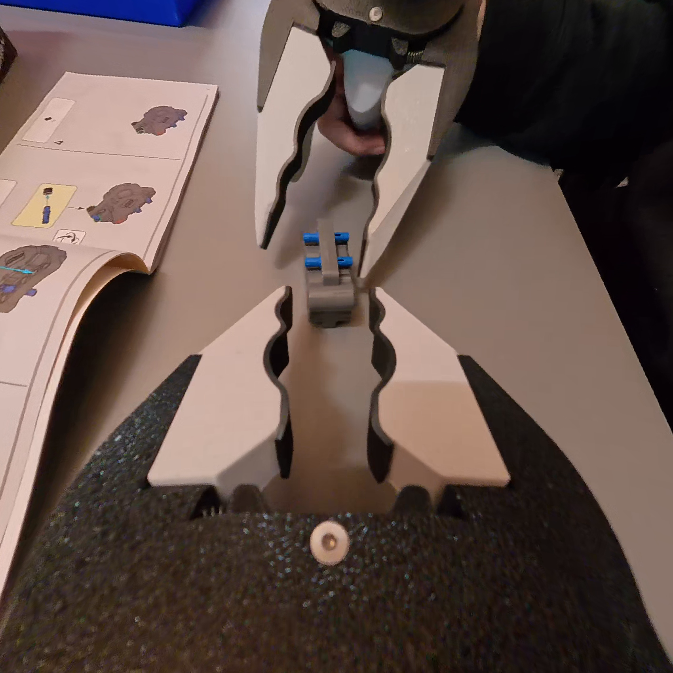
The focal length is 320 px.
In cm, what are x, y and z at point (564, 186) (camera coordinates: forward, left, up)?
(27.1, -19.5, 12.9)

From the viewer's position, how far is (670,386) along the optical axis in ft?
0.61

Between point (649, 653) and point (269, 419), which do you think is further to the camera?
point (269, 419)

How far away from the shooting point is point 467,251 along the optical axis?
0.21 meters

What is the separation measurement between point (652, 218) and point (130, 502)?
0.980 feet

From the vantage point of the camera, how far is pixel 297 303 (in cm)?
18.8

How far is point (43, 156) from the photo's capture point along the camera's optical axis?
21.6 centimetres

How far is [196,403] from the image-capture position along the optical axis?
0.08 m

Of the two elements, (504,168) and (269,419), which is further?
(504,168)

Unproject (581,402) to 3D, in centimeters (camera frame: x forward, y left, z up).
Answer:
(17.7, -13.3, -3.6)

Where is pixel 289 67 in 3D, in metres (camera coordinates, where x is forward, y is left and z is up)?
(0.148, 0.023, 0.129)

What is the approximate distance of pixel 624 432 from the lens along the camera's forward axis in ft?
0.56

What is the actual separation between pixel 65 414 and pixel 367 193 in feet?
0.73

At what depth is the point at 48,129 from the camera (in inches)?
8.97

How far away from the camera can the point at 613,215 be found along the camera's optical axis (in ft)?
0.78

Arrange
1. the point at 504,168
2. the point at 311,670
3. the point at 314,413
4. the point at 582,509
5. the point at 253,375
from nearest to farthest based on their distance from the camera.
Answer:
1. the point at 311,670
2. the point at 582,509
3. the point at 253,375
4. the point at 314,413
5. the point at 504,168

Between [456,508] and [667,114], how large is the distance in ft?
1.12

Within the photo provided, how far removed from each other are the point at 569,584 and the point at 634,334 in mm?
222

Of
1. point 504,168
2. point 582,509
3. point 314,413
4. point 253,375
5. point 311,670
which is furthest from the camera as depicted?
point 504,168

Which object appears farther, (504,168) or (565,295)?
(504,168)

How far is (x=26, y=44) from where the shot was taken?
0.895 feet

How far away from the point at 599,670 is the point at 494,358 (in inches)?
6.16

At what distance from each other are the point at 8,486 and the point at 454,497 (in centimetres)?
16.3
